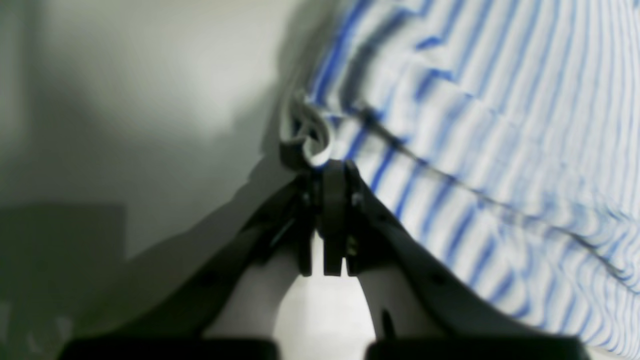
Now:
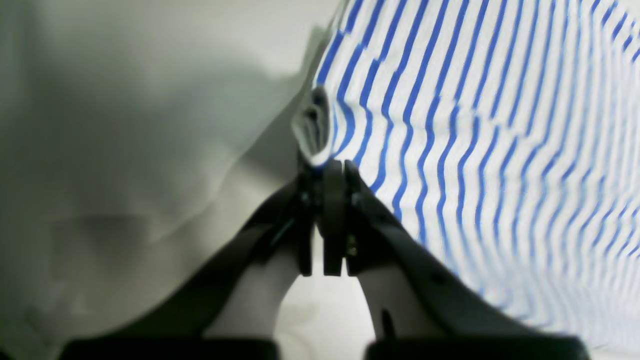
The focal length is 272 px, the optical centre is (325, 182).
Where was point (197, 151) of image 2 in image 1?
[119, 116]
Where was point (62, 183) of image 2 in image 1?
out of view
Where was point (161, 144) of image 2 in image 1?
[53, 100]
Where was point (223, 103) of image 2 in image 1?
[169, 43]
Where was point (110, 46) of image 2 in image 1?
out of view
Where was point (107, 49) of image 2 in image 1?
out of view
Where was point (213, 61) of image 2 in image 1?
out of view
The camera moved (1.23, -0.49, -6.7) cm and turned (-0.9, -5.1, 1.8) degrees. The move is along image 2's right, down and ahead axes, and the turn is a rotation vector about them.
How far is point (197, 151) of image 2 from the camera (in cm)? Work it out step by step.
Match in image 1: (119, 116)
Lens distortion: small
With the camera's turn undone = (119, 116) rotated by (0.9, 5.1, -1.8) degrees = (152, 121)
Parallax in x = 152 − 197 = -45 px
Pixels from centre = 152 − 325 = -173 px
Depth = (focal length × move right − pixels from centre × move ahead) / parallax = (272 × 1.23 − (-173) × (-6.7)) / (-45) = (334.56 − 1159.1) / (-45) = -824.54 / (-45) = 18.3 cm
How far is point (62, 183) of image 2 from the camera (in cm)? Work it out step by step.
Match in image 1: out of view, so can't triangulate
Estimated depth ≈ 16.3 cm
